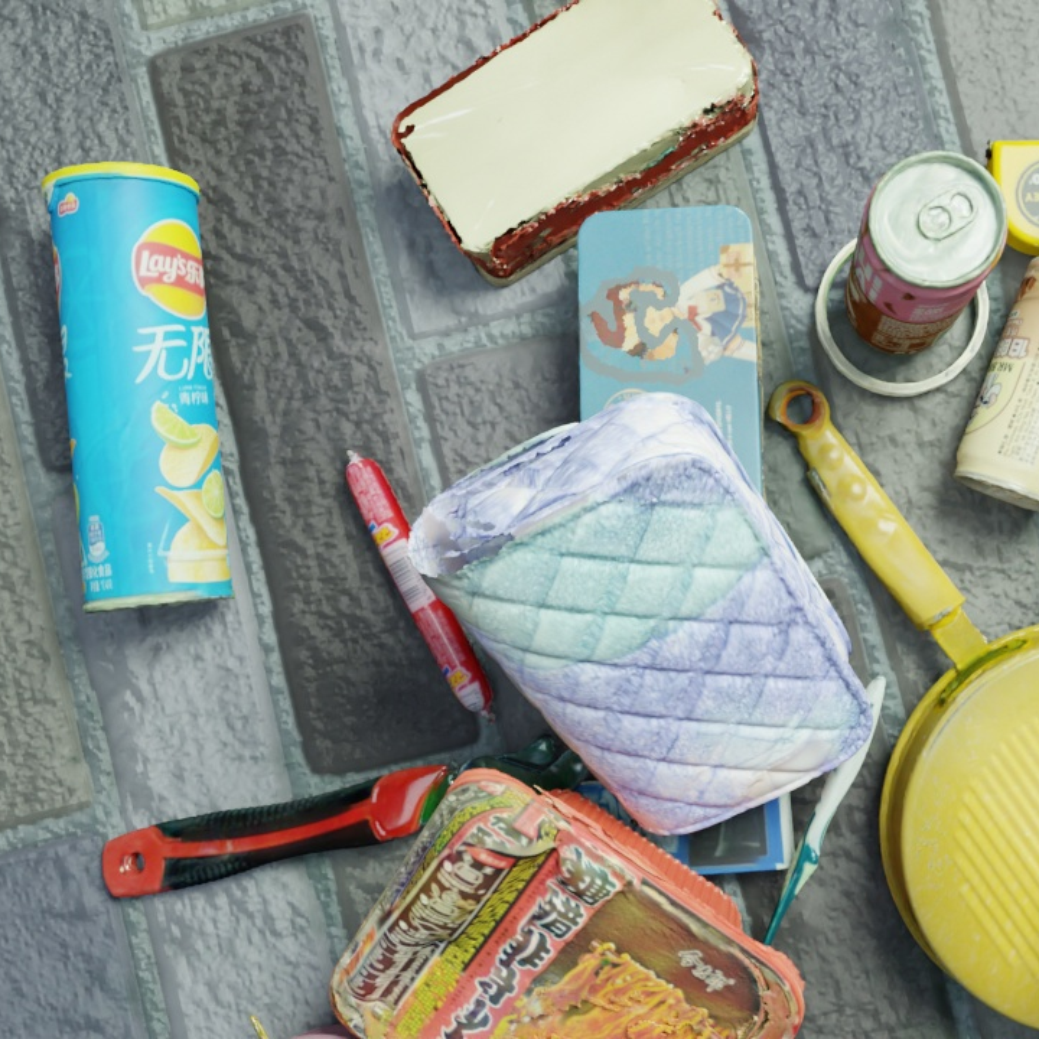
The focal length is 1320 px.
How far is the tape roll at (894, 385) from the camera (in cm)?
66.6
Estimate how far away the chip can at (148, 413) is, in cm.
64.9
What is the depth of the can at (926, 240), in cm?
58.5
